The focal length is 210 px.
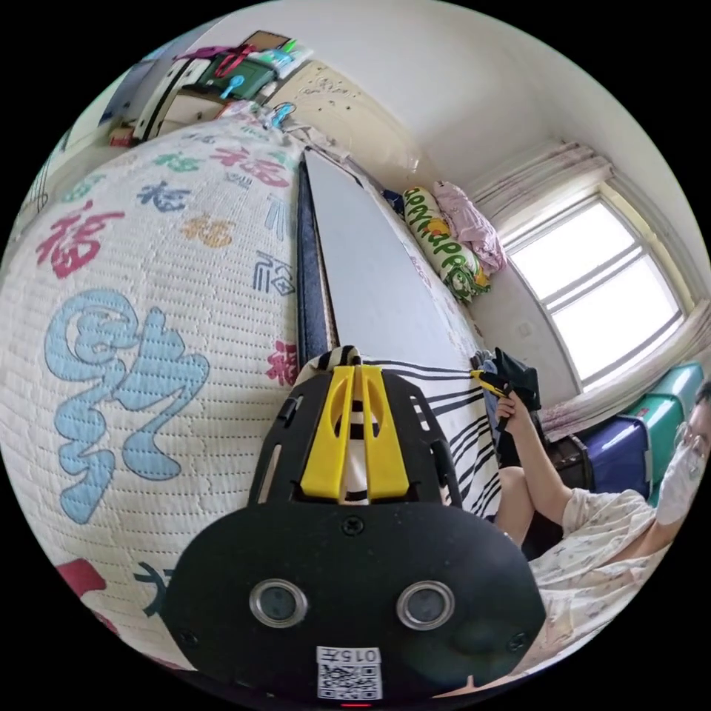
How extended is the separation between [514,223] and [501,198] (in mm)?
382

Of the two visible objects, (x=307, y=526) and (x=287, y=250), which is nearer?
(x=307, y=526)

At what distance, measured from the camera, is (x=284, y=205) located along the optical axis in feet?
1.211

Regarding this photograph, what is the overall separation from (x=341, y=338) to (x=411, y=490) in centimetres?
24.5

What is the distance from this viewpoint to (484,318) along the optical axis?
5.771 ft

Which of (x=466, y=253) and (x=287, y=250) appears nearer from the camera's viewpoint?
(x=287, y=250)

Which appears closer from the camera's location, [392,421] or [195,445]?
[392,421]

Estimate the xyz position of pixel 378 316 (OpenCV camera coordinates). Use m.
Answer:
(0.040, -0.088, 0.393)

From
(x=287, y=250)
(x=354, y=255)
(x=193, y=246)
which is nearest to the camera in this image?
(x=193, y=246)

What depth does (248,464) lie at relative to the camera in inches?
6.18

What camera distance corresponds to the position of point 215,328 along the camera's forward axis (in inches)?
7.21

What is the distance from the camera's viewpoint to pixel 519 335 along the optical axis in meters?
1.496

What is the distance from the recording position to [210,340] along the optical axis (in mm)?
175

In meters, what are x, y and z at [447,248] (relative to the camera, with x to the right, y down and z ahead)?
(0.694, -0.872, 1.371)

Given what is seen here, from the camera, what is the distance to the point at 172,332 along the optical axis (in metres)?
0.149

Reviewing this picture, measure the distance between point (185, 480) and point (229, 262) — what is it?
0.805 feet

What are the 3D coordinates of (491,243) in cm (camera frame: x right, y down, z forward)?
(108.8, -96.4, 131.7)

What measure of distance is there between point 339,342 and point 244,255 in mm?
183

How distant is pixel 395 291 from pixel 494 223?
2137 millimetres

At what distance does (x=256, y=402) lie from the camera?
18.7 cm

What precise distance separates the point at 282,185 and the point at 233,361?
0.524m

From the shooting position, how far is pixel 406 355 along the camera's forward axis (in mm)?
411

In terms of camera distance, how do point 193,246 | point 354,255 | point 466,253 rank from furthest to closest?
point 466,253 → point 354,255 → point 193,246
